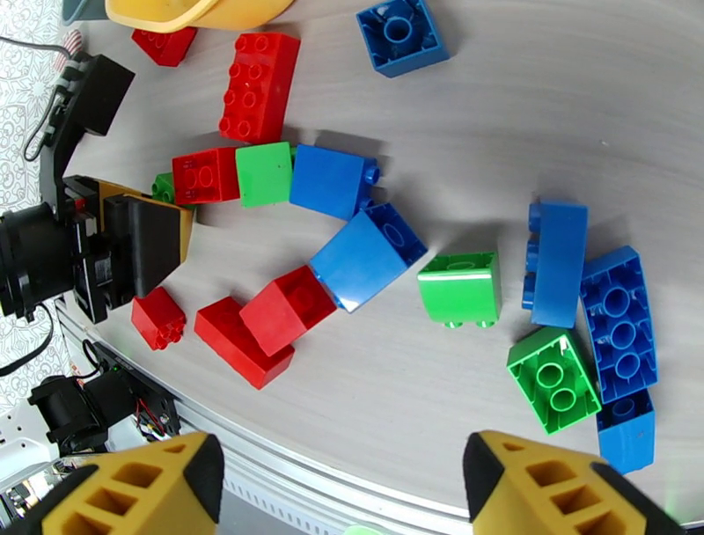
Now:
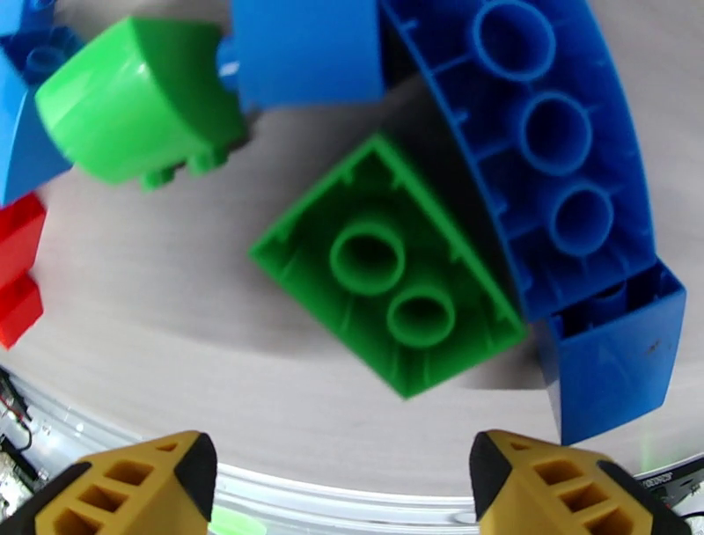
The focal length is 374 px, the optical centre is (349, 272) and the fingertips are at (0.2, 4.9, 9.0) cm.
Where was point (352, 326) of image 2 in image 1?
[535, 401]
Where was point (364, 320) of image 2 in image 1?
[539, 399]
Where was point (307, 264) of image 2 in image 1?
[525, 374]
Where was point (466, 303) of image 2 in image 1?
[580, 394]
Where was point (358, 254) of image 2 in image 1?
[544, 372]
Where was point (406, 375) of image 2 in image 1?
[550, 423]
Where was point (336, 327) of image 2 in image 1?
[531, 399]
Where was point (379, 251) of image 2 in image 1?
[554, 371]
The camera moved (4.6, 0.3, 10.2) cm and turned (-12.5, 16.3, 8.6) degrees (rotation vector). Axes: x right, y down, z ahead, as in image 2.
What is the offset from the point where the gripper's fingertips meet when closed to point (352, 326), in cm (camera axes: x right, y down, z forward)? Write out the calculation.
Match in image 1: (535, 401)
Lens distortion: too large to triangulate
Depth by eye: about 7.2 cm
Right of the camera = (x - centre x) * depth / focal length = (352 - 349) * 7.2 / 374 = 0.1 cm
Down from the camera = (y - centre y) * depth / focal length = (326 - 272) * 7.2 / 374 = 1.0 cm
Offset = (right, down, depth) - fingertips = (0.1, 1.0, 7.2) - (0.2, 4.9, 9.0) = (-0.1, -3.9, -1.8) cm
Between the fingers? no
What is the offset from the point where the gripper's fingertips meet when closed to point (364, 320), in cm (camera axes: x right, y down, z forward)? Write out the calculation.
Match in image 1: (539, 399)
Lens distortion: too large to triangulate
Depth by eye: about 7.4 cm
Right of the camera = (x - centre x) * depth / focal length = (364 - 349) * 7.4 / 374 = 0.3 cm
Down from the camera = (y - centre y) * depth / focal length = (320 - 272) * 7.4 / 374 = 0.9 cm
Offset = (right, down, depth) - fingertips = (0.3, 0.9, 7.4) - (0.2, 4.9, 9.0) = (0.1, -4.0, -1.6) cm
Between the fingers? no
